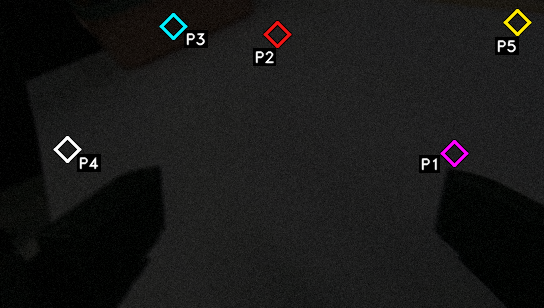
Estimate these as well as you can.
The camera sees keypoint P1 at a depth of 19.8 cm.
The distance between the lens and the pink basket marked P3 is 40.8 cm.
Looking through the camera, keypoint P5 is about 30.0 cm away.
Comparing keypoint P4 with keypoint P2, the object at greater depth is keypoint P2.
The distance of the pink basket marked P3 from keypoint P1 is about 39.4 cm.
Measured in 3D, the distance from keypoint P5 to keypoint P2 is 28.0 cm.
